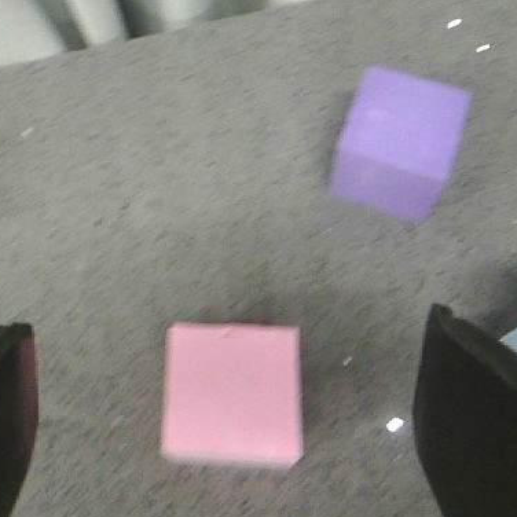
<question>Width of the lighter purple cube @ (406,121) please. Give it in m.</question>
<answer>approx. 0.060 m</answer>
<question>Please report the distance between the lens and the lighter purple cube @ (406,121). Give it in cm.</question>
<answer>approx. 37.0 cm</answer>
